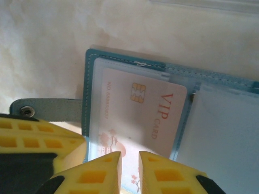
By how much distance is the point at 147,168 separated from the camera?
7.0 centimetres

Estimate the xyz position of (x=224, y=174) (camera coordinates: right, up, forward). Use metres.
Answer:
(0.051, -0.041, 0.085)

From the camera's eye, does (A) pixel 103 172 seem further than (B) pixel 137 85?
No

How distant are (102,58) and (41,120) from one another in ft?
0.208

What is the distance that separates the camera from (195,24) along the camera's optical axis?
8.1 cm

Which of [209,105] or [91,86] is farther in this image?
[91,86]

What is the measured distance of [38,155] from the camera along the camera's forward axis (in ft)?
0.250

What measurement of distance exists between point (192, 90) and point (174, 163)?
38mm

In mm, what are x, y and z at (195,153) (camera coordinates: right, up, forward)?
(37, -31, 88)

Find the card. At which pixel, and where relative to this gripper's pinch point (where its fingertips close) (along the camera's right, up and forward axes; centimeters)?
(141, 113), offset (0.7, 2.6, 0.5)

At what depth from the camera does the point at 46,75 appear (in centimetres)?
14.5

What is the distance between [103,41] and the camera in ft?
0.357

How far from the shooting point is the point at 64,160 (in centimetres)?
8.4

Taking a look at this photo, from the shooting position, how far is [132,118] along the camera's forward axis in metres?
0.103

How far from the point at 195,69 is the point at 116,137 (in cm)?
6.9

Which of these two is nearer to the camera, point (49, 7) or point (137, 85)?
point (137, 85)

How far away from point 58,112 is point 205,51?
0.379 feet

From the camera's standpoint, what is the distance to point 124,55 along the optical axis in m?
0.102
